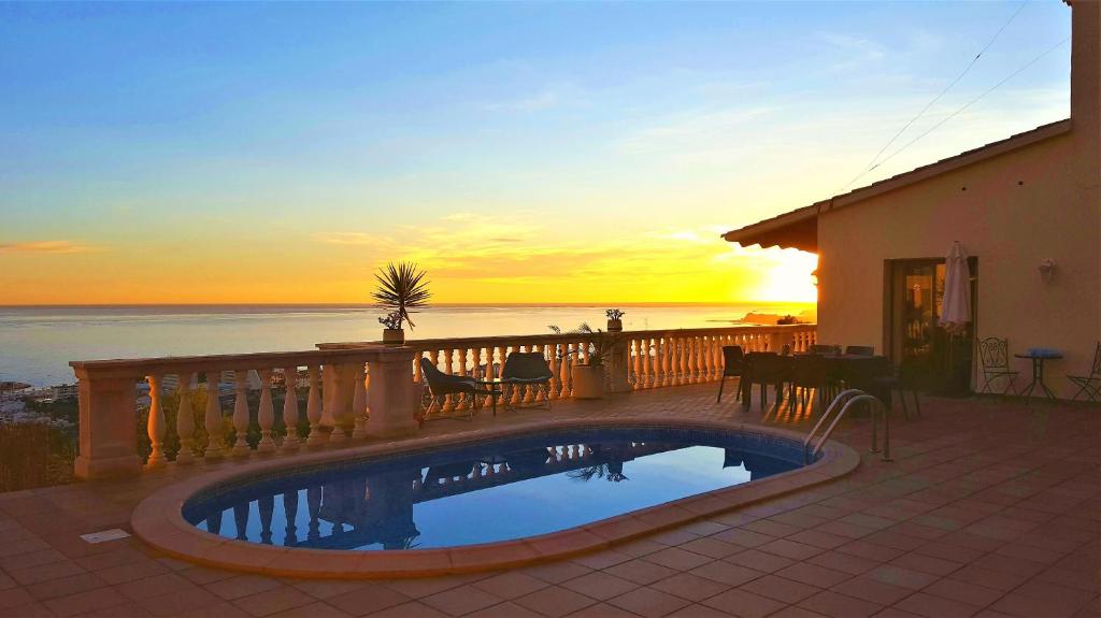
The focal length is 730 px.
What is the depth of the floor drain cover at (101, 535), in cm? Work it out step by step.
Edges: (82, 540), (127, 532)
True size ~ 27.7 cm
Size in pixels = sqrt((127 - 82)**2 + (540 - 532)**2) = 46 px
Distance = focal length * true size / size in pixels = 730 * 27.7 / 46 = 439.6 cm
